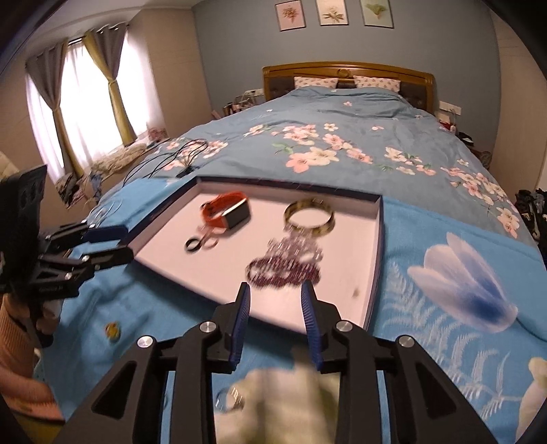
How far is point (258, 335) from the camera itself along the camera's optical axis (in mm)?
159

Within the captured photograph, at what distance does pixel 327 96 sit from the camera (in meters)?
1.455

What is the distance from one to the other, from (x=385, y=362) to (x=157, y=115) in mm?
2801

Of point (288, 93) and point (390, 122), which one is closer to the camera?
point (390, 122)

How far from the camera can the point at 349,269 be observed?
0.642 ft

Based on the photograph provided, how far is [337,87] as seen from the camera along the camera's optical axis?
1.577 meters

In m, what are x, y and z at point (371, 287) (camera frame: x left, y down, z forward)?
(-0.081, 0.043, 0.158)

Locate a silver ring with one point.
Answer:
[230, 397]

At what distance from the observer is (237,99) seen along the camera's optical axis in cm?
223.0

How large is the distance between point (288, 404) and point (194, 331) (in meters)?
0.101

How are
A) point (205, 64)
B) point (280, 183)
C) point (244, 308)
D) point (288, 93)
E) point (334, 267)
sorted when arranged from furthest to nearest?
point (205, 64) > point (288, 93) > point (280, 183) > point (334, 267) > point (244, 308)

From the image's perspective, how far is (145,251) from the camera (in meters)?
0.256

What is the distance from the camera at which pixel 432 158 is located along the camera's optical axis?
59.0cm

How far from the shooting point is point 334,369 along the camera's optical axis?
64 mm

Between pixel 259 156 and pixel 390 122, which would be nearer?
pixel 259 156

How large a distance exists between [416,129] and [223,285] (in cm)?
123.5

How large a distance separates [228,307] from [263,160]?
1.650 feet

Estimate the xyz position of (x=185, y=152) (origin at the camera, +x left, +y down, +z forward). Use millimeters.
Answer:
(433, -409, 899)
